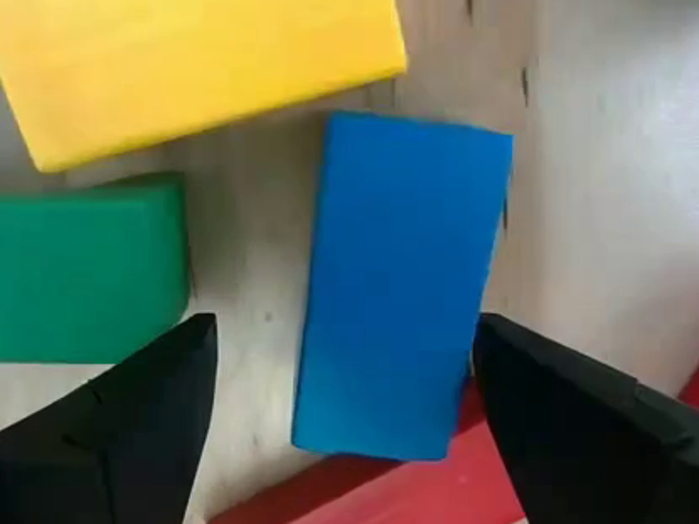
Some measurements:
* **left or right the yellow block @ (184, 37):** left
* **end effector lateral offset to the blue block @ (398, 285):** 0.2 inches right
